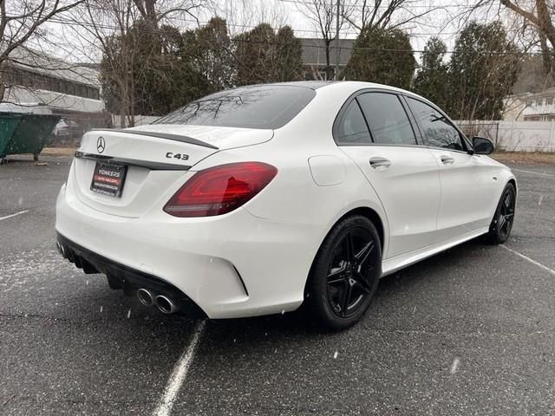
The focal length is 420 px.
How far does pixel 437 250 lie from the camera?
11.3ft

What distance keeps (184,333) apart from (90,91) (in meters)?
45.3

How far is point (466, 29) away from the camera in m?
19.5

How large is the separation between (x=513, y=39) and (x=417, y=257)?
1728cm

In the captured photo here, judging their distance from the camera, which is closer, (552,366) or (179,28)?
(552,366)

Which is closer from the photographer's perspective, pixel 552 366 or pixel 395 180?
pixel 552 366

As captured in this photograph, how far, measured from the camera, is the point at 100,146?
2.40 metres

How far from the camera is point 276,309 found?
7.14ft

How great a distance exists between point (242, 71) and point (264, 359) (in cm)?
1995

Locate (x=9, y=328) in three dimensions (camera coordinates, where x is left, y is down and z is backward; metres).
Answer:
(1.65, 0.74, -2.60)

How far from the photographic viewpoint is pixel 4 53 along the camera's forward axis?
12836mm

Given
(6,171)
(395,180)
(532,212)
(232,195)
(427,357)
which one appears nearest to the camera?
(232,195)

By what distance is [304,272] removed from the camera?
7.36 ft

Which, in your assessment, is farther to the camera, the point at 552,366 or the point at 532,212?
the point at 532,212

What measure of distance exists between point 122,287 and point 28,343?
2.52 feet

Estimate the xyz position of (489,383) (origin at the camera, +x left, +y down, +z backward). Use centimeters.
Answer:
(-108, 89, -214)

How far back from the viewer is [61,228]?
2.55 metres

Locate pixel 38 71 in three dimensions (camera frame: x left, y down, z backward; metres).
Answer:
(8.12, -4.64, -14.34)

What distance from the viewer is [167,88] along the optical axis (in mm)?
19938

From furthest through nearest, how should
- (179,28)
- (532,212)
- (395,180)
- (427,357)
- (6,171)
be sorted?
(179,28)
(6,171)
(532,212)
(395,180)
(427,357)

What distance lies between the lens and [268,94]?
286cm

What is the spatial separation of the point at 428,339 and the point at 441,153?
5.28 ft

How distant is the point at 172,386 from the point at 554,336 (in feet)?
7.60
